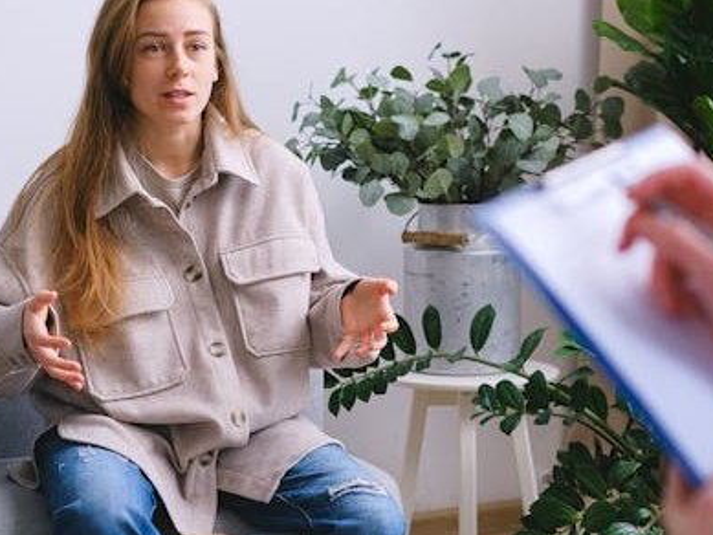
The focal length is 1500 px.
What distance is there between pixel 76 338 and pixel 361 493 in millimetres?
491

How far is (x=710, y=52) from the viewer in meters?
2.72

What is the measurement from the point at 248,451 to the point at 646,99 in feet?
3.50

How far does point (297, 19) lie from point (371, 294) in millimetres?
1054

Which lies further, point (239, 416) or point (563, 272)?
point (239, 416)

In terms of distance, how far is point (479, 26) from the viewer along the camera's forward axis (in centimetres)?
336

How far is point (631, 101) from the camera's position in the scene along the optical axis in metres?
3.44

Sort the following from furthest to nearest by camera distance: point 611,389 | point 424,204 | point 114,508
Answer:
point 611,389, point 424,204, point 114,508

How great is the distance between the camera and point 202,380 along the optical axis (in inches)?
90.4

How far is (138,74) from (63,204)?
234 millimetres

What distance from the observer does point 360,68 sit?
3.23 meters

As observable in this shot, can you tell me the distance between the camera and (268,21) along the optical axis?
10.2 feet

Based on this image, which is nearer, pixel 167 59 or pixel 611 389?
pixel 167 59

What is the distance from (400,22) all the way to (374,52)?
9 centimetres

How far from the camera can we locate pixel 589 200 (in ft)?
2.53

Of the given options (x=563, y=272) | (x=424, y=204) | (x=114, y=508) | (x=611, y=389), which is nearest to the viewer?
(x=563, y=272)

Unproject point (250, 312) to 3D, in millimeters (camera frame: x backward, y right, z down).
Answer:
(-2344, -165, 70)

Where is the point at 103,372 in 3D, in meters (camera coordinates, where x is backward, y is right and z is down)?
(-2.27, -0.38, 0.16)

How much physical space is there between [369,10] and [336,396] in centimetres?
103

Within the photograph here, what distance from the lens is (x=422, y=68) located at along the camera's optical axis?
130 inches

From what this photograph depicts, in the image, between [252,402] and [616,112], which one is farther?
[616,112]

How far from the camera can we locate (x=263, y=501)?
222 centimetres

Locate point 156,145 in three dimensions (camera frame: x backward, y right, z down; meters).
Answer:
(-2.40, -0.32, -0.19)
